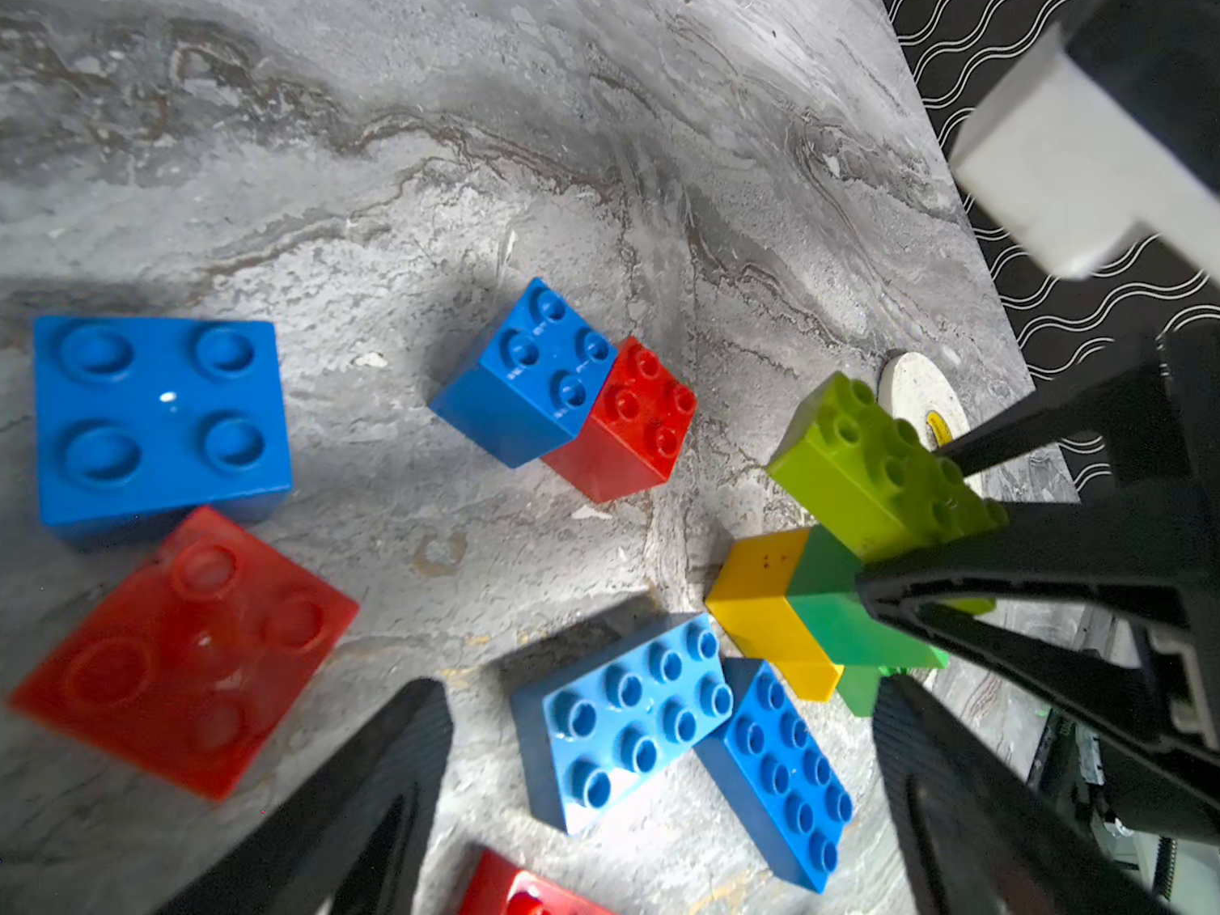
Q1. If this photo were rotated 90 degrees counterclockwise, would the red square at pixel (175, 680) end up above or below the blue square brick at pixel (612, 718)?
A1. below

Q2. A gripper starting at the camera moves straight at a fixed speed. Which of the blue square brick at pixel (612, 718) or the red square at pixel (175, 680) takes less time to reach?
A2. the red square

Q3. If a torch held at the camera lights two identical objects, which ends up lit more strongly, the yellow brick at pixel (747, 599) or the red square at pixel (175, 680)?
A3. the red square

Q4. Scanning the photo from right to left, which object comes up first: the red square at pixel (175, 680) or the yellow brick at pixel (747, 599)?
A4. the yellow brick

